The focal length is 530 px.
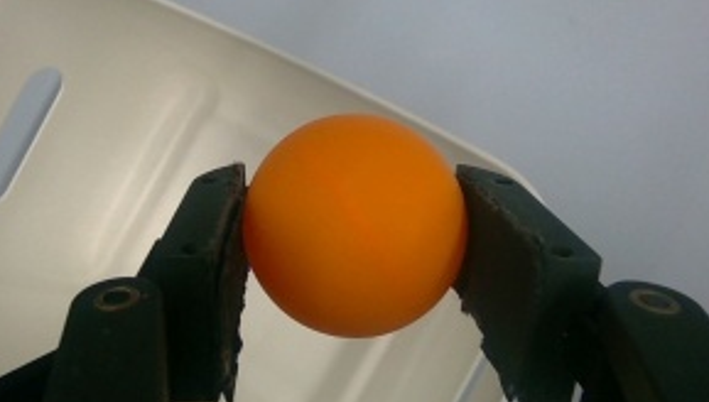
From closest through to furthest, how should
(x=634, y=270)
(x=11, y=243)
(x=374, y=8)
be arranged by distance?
(x=11, y=243)
(x=634, y=270)
(x=374, y=8)

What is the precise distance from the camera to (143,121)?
0.35 metres

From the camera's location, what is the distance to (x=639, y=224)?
32.2 cm

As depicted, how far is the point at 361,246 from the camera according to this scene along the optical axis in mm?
77

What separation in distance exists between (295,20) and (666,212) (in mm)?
256

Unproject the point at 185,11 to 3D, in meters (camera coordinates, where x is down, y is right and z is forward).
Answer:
(-0.076, -0.068, 0.204)

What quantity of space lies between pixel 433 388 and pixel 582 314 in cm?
28.3

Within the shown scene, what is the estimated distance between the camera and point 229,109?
0.36 m

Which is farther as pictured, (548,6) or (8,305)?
(548,6)

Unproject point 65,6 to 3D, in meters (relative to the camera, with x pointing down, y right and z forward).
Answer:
(-0.095, -0.142, 0.243)

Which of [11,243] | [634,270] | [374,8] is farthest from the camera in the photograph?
[374,8]

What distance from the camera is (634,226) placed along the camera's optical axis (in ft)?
1.06

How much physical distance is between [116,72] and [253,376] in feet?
0.69

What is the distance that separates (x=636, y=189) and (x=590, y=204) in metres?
0.03

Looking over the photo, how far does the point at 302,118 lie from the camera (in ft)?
1.12

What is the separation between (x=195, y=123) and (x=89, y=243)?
110 mm

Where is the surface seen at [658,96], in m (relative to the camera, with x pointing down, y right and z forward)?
(-0.061, 0.176, 0.324)

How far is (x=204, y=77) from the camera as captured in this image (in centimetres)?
34.9

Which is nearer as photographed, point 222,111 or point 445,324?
point 445,324

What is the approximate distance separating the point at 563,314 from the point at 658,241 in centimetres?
29.2

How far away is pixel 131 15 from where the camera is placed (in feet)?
0.83

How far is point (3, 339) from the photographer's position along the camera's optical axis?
0.908 ft

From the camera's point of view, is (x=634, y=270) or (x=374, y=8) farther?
(x=374, y=8)
